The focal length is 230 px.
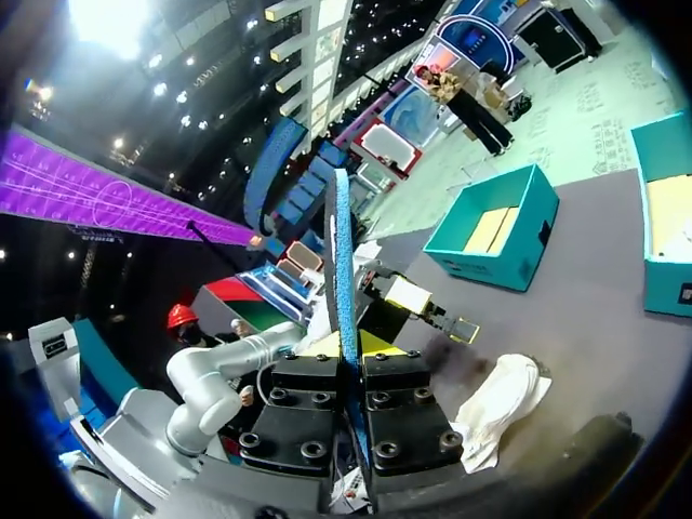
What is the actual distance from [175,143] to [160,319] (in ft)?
17.175

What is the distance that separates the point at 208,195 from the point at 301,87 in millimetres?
5129

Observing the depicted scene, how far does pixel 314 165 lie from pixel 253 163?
7.755ft

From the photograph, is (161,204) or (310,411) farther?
(161,204)

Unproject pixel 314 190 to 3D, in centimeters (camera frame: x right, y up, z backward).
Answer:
(-130.4, 204.3, -784.5)

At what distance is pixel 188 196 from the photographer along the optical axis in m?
6.300

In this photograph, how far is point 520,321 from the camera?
1.232 ft

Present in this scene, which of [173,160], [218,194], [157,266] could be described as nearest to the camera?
[173,160]

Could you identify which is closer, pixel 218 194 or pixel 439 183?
pixel 439 183

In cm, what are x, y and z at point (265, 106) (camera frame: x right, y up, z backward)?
(-283.0, 470.3, -615.5)

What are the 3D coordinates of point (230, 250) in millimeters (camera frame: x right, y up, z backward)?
(-4460, -53, -7707)

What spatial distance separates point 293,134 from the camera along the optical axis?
716.6 cm

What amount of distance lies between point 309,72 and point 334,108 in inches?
77.74

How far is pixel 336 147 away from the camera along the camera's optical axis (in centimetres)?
800.9

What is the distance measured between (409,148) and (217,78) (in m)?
6.755

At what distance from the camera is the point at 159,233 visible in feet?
19.212

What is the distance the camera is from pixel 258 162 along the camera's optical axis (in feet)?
24.287

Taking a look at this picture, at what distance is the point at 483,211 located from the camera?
2.555 ft

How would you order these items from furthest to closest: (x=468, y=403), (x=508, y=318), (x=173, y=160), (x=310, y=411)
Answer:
1. (x=173, y=160)
2. (x=508, y=318)
3. (x=468, y=403)
4. (x=310, y=411)

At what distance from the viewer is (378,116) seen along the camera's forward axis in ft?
25.122

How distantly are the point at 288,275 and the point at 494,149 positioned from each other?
730.2 centimetres

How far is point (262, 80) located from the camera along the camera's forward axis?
517.7 centimetres

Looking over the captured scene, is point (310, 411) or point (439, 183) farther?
point (439, 183)
